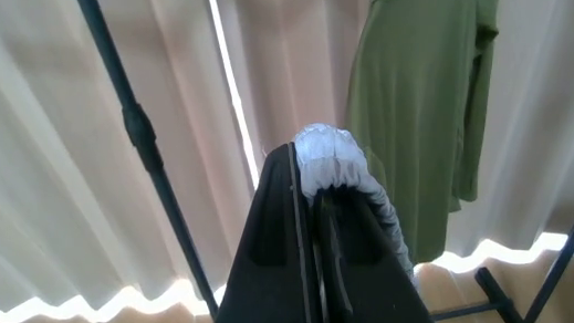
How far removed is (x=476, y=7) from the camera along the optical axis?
530mm

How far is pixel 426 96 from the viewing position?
57.3cm

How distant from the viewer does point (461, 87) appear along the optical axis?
56.8 cm

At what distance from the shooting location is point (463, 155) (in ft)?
2.119

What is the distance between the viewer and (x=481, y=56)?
0.568 m

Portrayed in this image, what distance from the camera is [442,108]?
23.02 inches

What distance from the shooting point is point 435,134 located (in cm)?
60.7

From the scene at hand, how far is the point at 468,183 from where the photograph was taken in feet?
2.192
